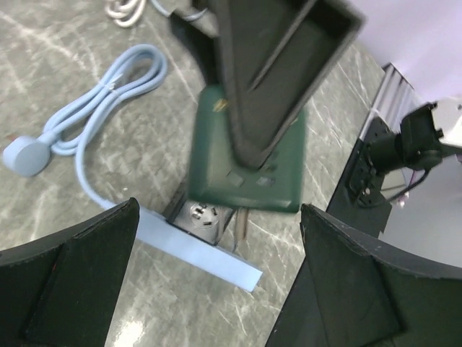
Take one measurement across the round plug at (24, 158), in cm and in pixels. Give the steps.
Physical size ≈ 3.7 cm
Endpoints: (17, 173), (35, 138)
Apparent size = √((35 − 17)² + (173 − 138)²) = 39 px
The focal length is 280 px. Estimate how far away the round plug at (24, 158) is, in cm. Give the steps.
Distance from the camera = focal length × physical size / apparent size = 280 × 3.7 / 39 = 26.6 cm
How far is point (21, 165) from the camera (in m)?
0.262
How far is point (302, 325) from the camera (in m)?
0.381
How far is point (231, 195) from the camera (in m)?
0.128
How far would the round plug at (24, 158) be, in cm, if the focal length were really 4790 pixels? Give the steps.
Distance from the camera = focal length × physical size / apparent size = 4790 × 3.7 / 39 = 454.4 cm
